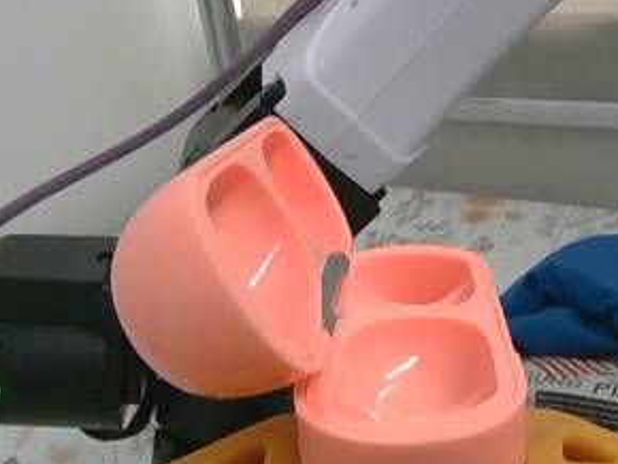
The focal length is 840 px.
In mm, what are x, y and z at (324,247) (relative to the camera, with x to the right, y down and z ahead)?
(2, 2, 95)

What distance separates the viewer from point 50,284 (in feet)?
1.039

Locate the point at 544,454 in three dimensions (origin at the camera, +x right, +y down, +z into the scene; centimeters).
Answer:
(2.3, 2.1, 8.1)

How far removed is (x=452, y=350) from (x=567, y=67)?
0.830 m

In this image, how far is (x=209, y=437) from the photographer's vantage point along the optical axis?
0.329 meters

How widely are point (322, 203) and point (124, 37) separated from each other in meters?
0.862

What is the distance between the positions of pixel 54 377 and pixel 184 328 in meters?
0.263

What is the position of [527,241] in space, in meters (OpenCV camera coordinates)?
(0.196, 0.009, 0.740)

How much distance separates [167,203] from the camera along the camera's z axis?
0.075 meters

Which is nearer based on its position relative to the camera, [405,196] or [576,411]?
[576,411]

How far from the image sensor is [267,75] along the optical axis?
1.034 feet

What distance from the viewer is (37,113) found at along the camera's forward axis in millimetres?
848

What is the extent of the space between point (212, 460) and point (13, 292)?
0.252m

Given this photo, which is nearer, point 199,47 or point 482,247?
point 482,247

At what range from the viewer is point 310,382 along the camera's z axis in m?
0.078

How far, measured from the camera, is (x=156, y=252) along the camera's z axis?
0.074 m

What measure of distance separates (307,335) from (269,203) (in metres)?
0.018

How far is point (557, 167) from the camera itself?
901mm

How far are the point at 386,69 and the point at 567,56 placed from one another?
626 millimetres

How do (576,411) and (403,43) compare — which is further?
(576,411)

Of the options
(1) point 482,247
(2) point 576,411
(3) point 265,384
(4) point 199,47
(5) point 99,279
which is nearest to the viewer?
(3) point 265,384

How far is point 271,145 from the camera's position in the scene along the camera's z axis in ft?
0.343

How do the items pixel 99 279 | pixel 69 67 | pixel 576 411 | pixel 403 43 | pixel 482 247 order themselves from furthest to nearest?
1. pixel 69 67
2. pixel 482 247
3. pixel 576 411
4. pixel 99 279
5. pixel 403 43
